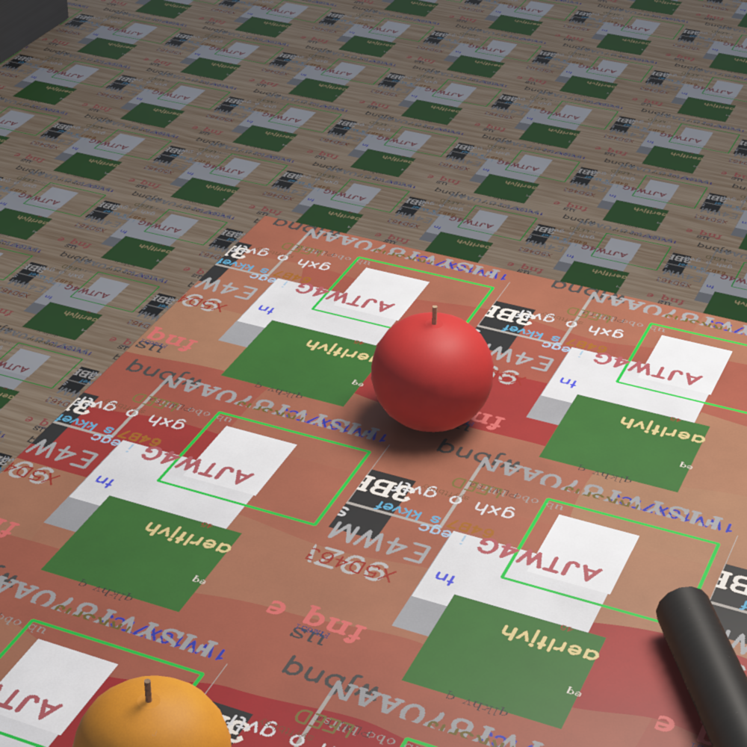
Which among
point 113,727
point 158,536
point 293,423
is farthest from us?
point 293,423

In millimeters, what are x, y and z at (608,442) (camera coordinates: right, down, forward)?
(122, 36, 951)

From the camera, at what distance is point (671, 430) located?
3.152ft

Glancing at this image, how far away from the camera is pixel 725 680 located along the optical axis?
2.507 ft

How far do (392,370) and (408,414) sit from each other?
0.95 inches

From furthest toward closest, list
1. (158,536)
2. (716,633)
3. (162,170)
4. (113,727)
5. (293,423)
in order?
(162,170) > (293,423) > (158,536) > (716,633) > (113,727)

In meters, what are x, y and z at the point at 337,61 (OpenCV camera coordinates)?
(-0.057, -0.494, 2.911)

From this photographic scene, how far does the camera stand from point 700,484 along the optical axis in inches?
36.28

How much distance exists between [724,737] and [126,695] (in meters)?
0.24

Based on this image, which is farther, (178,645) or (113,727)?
(178,645)

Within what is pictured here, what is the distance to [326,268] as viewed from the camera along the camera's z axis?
1098 millimetres

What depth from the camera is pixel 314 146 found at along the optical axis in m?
2.66

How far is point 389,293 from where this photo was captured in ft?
3.52

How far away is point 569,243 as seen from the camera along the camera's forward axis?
2426mm

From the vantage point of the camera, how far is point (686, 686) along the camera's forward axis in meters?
0.79

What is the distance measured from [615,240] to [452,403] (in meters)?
1.55

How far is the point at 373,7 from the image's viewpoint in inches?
122.09

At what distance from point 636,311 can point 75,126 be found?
1.77m

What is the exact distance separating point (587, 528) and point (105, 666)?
9.57 inches

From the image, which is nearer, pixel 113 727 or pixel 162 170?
pixel 113 727

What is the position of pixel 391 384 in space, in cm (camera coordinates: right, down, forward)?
(0.9, 0.5, 92.8)

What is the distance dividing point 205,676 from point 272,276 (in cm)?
34.6
